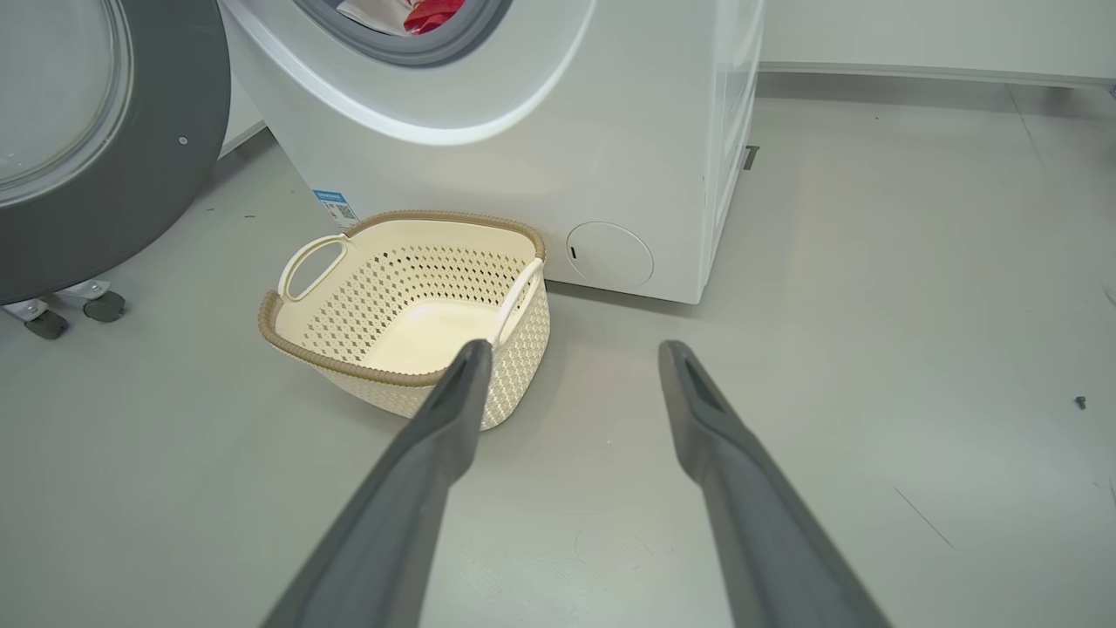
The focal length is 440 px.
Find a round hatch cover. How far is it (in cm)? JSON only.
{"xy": [609, 255], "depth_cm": 53.3}
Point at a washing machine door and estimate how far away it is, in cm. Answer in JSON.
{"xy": [96, 174], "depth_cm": 38.3}
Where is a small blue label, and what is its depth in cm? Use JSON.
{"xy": [335, 204], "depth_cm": 66.2}
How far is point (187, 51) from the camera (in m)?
0.41
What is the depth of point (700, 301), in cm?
58.7
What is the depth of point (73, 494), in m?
0.56
